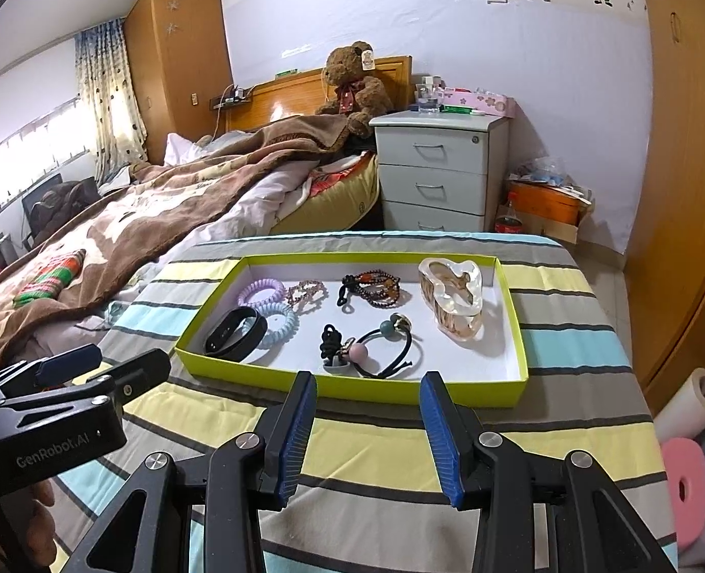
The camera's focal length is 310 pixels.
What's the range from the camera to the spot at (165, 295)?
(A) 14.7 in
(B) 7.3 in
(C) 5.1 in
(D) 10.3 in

A

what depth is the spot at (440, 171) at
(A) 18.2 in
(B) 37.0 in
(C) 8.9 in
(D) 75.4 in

B

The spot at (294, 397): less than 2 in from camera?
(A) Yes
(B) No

B

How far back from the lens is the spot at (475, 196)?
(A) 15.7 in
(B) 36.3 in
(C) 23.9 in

B

